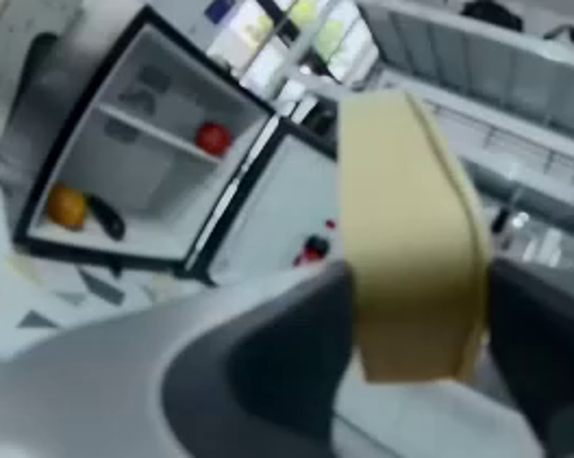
In the actual world, pixel <468, 55> is how far from the yellow container at <409, 220>?
Answer: Just about 127.0 cm.
which is nearer, the yellow container at <409, 220> or pixel <201, 111>
Answer: The yellow container at <409, 220> is nearer.
Camera-to-mini fridge at <140, 166> range?
Answer: Looks like 87.5 cm.
how far away is pixel <138, 161> from the camera in this shot
Answer: Estimated at 86.4 cm.
Taking 14 cm as the threshold, is pixel <494, 339> beyond it from the camera?
Answer: no
For this image, determine the depth of pixel <566, 168>.
Answer: Close to 320.3 cm.
